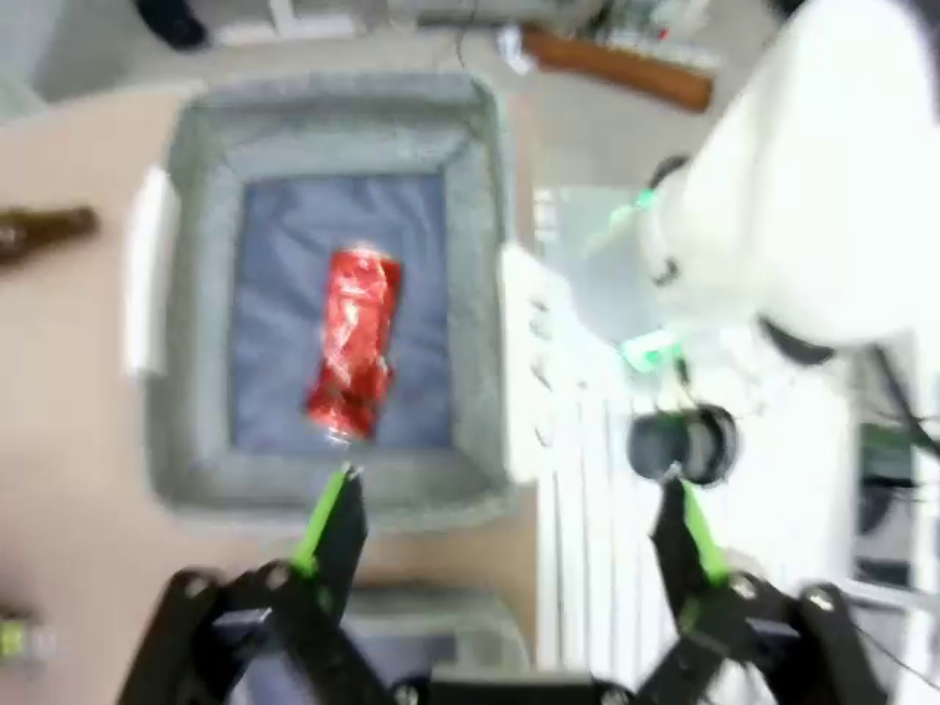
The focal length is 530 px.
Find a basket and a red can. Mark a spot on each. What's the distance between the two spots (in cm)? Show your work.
Basket: at (331, 103), depth ≈ 33.0 cm
Red can: at (354, 342), depth ≈ 33.6 cm
Gap in the image plane ≈ 16.8 cm
Depth gap = 33.6 - 33.0 = 0.6 cm
Total distance = √(gap in the image plane² + depth gap²) = √(16.8² + 0.6²) = 16.8 cm
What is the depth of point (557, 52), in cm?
136.6
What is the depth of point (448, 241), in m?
0.397
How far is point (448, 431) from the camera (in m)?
0.376
